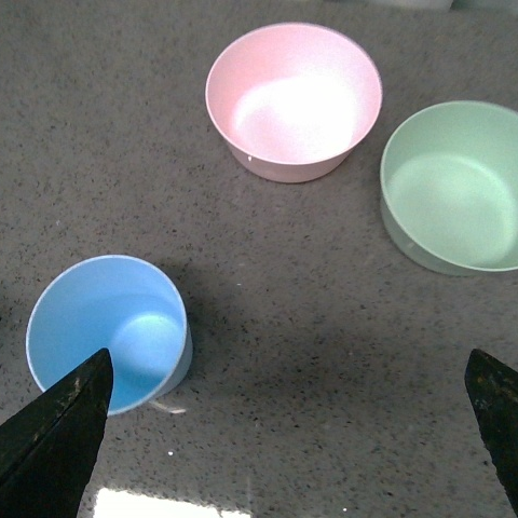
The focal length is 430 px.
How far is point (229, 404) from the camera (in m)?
0.267
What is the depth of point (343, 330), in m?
0.279
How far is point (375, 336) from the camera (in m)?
0.277
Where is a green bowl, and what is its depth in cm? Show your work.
Position in the image: (480, 193)
Opposite edges: (480, 101), (480, 271)
Span in the image = 271 - 101 = 170 px
Physical span: about 11.1 cm
Distance = focal length * physical span / span in the image = 430 * 11.1 / 170 = 28.1 cm
